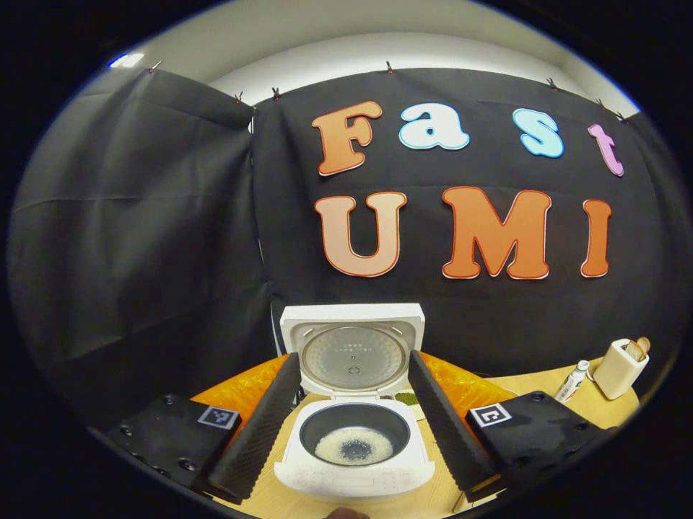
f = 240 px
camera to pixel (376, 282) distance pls 77.0 centimetres
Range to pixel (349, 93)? 71.7 centimetres
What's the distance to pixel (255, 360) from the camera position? 82.3 centimetres
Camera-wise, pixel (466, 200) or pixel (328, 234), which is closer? pixel (466, 200)
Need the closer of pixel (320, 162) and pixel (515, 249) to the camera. pixel (515, 249)
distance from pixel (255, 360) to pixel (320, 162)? 93.1 centimetres
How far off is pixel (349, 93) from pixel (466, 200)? 68.8 centimetres
